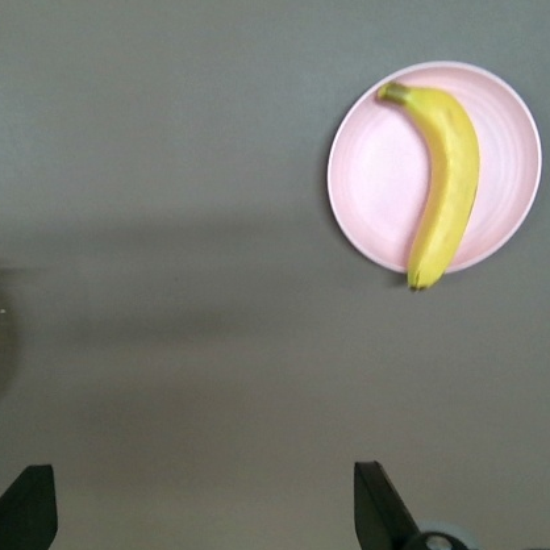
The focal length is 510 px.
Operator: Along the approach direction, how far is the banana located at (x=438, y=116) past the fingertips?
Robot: Approximately 30.7 cm
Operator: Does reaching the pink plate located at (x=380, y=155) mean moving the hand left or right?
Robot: Right
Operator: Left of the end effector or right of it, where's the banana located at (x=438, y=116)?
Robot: Right
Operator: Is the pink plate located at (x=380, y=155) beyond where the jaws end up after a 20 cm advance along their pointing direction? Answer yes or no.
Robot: Yes
